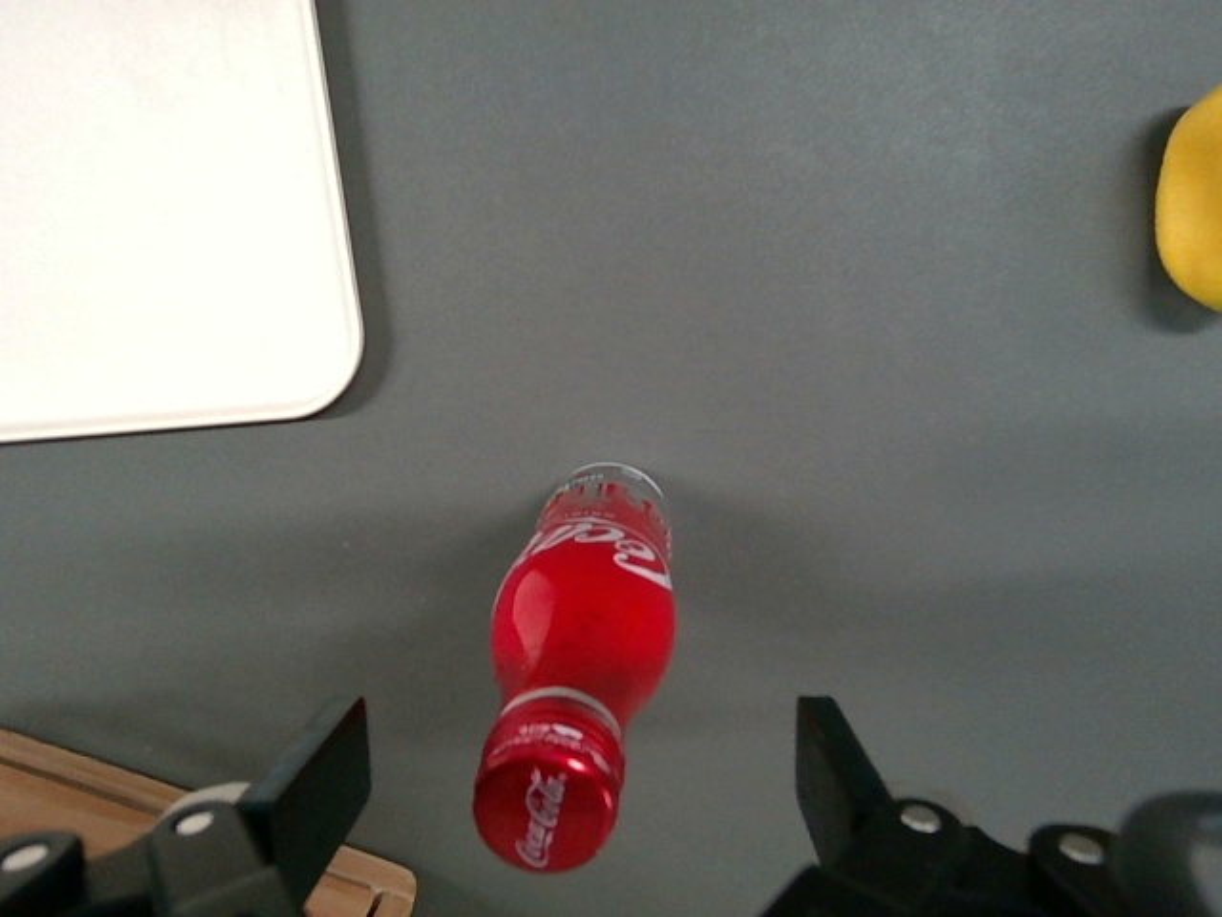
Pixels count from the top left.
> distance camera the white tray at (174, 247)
Maybe 29.1cm.
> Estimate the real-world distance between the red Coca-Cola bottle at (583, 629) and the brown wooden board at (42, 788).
It comes to 29.5cm.
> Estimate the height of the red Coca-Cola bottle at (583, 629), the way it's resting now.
Its top is 18.3cm up.
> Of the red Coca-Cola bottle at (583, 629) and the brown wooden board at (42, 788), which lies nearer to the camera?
The closer one is the red Coca-Cola bottle.
